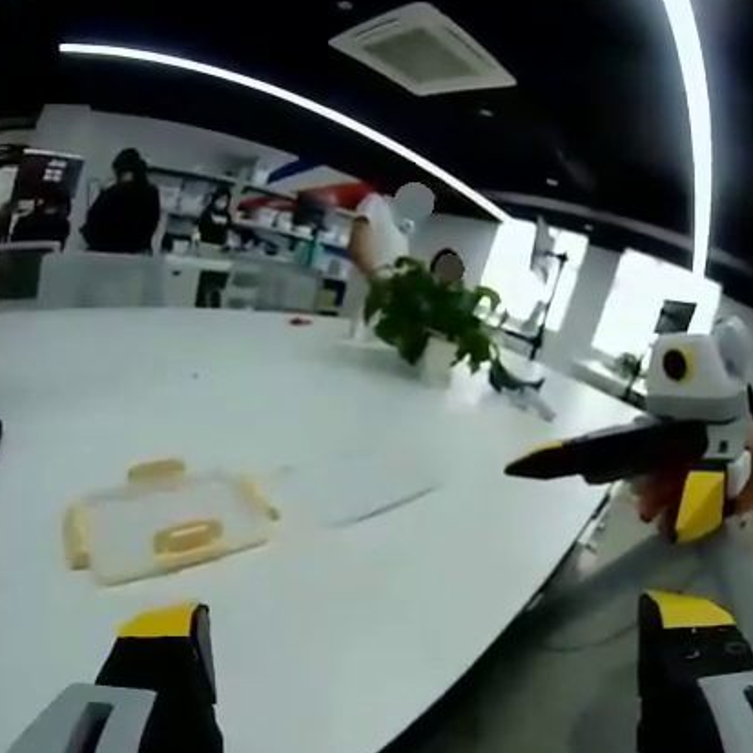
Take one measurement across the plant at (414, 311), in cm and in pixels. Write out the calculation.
Physical size ≈ 32.7 cm
Endpoints: (369, 295), (494, 342)
Size in the image = √((494 - 369)² + (342 - 295)²) = 134 px
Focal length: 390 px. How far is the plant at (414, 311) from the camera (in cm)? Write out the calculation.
Distance from the camera = focal length · physical size / size in the image = 390 · 32.7 / 134 = 95.2 cm
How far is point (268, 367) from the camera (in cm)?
72.1
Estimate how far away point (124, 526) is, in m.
0.25
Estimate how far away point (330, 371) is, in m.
0.82
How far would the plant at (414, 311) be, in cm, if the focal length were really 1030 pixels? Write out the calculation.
Distance from the camera = focal length · physical size / size in the image = 1030 · 32.7 / 134 = 251.4 cm
